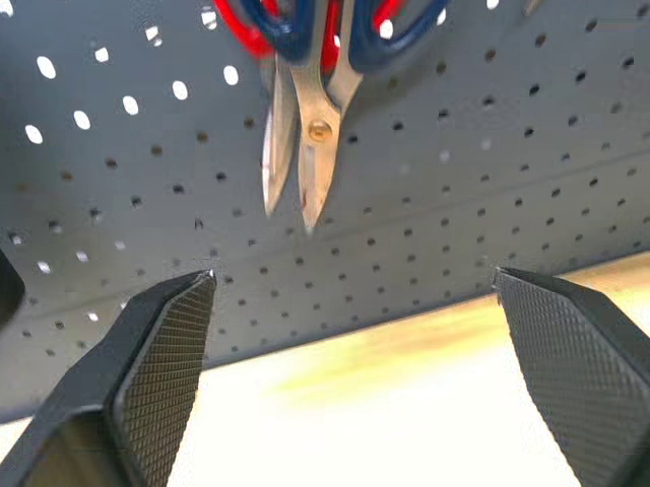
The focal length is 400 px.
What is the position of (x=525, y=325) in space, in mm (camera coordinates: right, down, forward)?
(46, 18, 92)

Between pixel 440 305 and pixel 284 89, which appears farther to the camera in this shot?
pixel 440 305

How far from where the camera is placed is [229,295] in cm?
27.8

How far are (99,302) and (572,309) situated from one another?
0.277 m

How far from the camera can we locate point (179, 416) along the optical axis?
77mm

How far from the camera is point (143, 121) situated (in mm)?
186

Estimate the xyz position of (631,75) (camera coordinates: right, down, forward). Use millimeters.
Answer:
(155, -87, 200)

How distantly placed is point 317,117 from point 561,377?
14.0cm

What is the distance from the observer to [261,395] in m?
0.294

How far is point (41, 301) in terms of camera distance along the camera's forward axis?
0.851 ft

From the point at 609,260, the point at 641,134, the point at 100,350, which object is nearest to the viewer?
the point at 100,350

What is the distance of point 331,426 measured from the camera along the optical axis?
0.266 meters

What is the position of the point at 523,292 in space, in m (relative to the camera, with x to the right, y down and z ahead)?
(0.046, 0.011, 0.092)

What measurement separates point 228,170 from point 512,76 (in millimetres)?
149

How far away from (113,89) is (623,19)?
0.233 metres

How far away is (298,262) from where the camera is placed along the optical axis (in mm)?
265

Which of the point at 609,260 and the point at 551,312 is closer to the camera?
the point at 551,312

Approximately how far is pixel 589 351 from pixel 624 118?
0.686 ft

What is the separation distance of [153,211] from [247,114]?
0.262 ft

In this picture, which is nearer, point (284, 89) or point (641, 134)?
point (284, 89)

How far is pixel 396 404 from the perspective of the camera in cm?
26.6

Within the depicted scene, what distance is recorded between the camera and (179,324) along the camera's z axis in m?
0.078

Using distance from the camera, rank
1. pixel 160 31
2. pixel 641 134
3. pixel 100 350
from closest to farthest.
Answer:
pixel 100 350, pixel 160 31, pixel 641 134
